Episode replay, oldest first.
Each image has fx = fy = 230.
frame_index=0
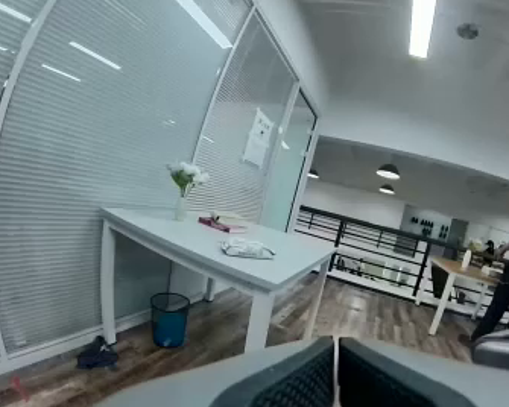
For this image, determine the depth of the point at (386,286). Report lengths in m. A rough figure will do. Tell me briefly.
Around 2.9 meters.

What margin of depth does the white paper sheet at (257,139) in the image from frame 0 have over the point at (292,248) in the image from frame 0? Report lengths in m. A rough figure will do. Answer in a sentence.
It's 1.1 meters deeper.

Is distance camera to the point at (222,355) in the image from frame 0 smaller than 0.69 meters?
no

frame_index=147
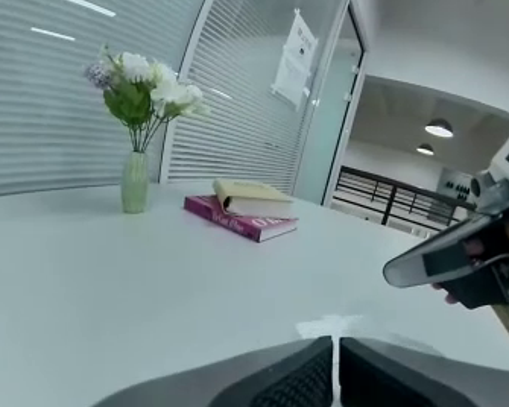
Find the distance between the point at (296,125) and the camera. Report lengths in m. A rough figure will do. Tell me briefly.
1.6 meters or so.

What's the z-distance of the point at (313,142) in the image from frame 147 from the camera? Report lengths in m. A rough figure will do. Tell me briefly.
Looks like 2.0 meters.

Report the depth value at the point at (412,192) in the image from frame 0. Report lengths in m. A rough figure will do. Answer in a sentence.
It's roughly 3.7 meters from the lens.

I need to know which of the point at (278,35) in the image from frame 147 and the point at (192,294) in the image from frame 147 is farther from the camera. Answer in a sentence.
I think the point at (278,35) in the image from frame 147.

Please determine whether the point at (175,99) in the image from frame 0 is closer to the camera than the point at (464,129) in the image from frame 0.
yes

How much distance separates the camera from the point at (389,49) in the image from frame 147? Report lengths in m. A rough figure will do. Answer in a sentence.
The camera is 2.2 meters from the point at (389,49) in the image from frame 147.

